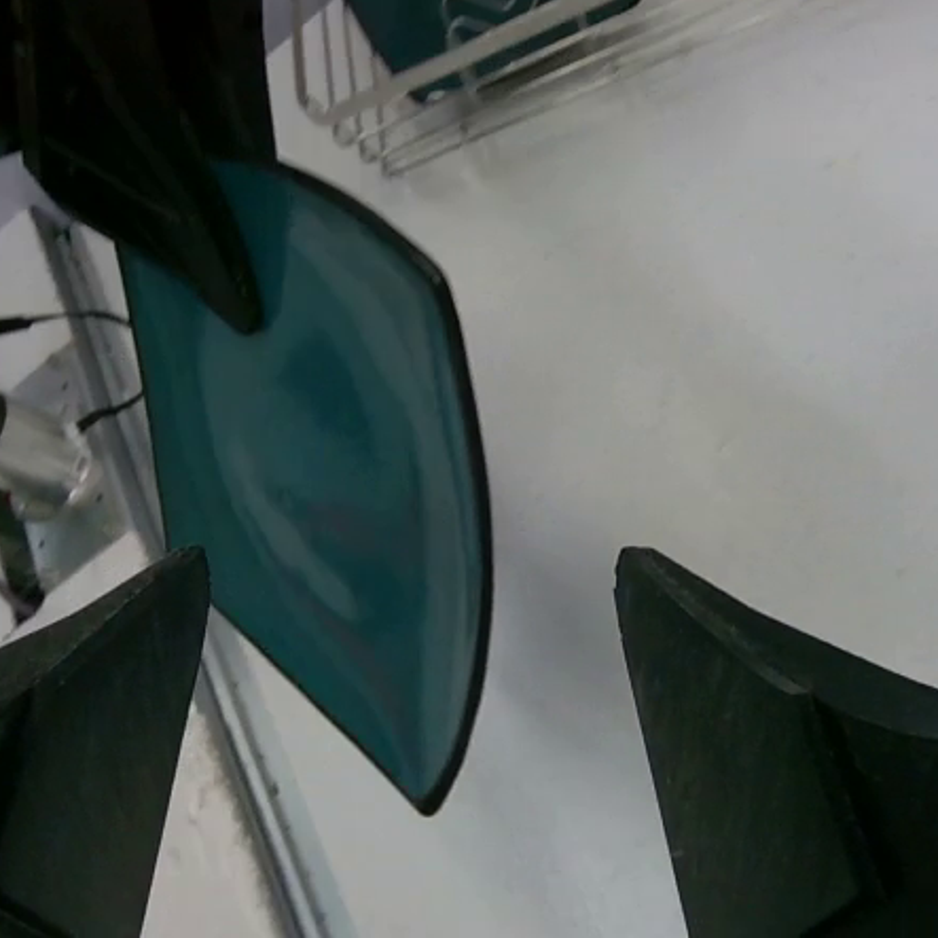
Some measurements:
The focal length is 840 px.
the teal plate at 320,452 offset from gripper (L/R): Left by 0.027 m.
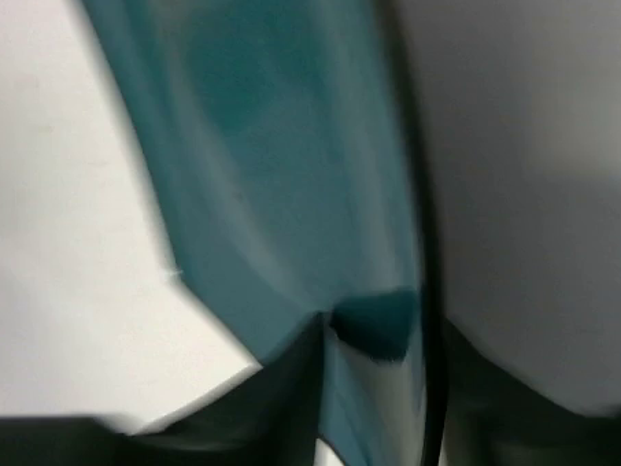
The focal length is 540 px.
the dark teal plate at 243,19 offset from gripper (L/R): Left by 0.034 m.
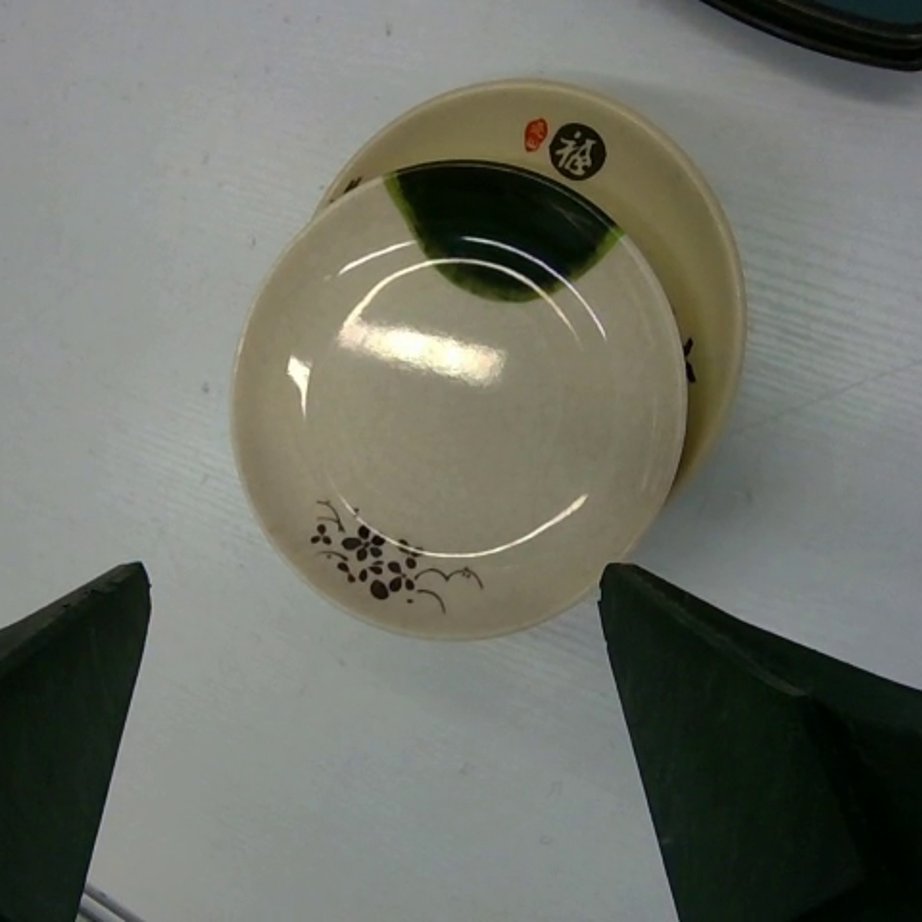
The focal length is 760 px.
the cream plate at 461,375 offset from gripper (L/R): Right by 0.030 m.
